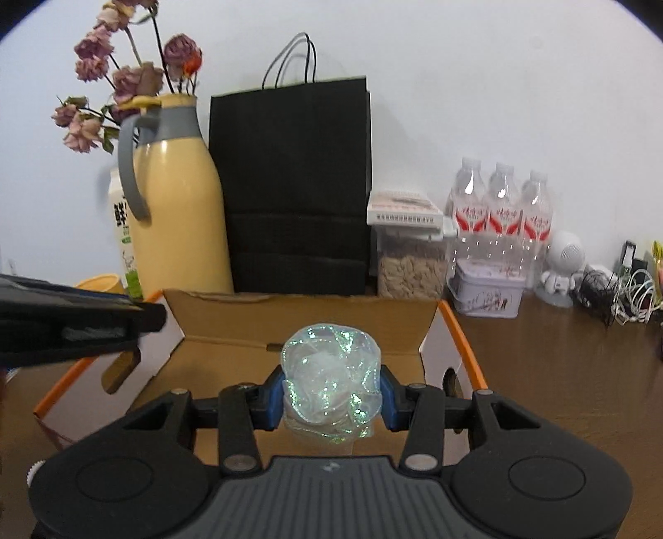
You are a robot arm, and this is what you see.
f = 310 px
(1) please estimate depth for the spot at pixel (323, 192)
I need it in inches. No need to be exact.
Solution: That's 16in.
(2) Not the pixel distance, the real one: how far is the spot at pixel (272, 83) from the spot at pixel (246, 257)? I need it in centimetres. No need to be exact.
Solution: That's roughly 32cm.
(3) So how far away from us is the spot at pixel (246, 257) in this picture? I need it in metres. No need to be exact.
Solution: 0.48m.
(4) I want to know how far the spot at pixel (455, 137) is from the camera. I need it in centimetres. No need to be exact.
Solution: The spot at pixel (455, 137) sits about 44cm away.
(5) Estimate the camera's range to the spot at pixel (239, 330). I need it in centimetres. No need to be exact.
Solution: I'd estimate 35cm.
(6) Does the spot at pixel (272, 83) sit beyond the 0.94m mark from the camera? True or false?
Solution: false
